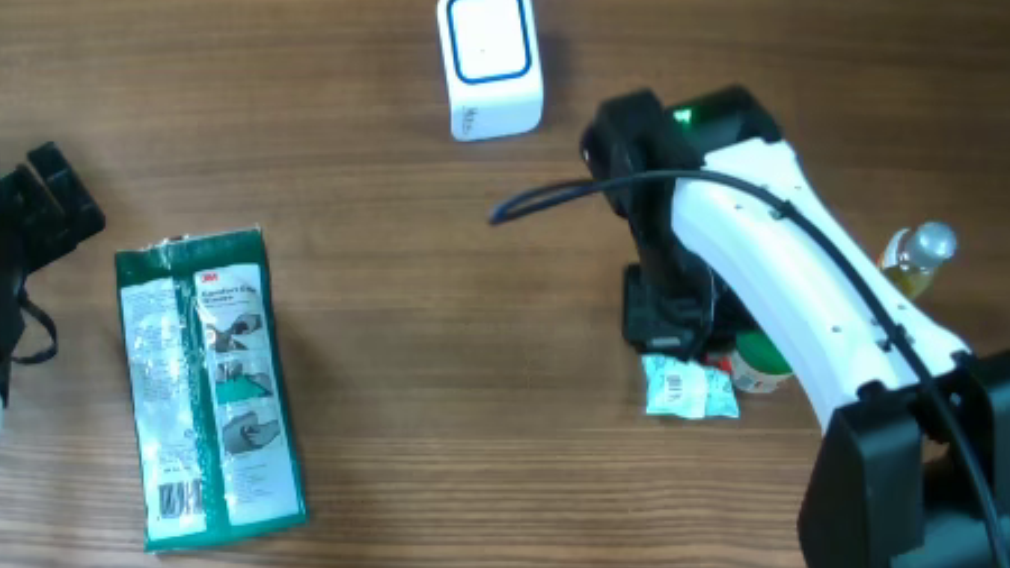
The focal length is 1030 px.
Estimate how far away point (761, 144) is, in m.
0.57
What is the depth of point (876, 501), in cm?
45.7
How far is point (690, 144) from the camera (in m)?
0.58
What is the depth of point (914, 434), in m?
0.45
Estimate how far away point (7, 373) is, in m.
0.57
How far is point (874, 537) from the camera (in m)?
0.46
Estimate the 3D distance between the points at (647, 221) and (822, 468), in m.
0.21
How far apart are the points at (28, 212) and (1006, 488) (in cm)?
59.8
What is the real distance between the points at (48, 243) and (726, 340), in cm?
48.3
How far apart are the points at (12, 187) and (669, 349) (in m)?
0.47
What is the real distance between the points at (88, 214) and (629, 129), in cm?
37.4
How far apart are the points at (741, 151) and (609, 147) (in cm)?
14.1
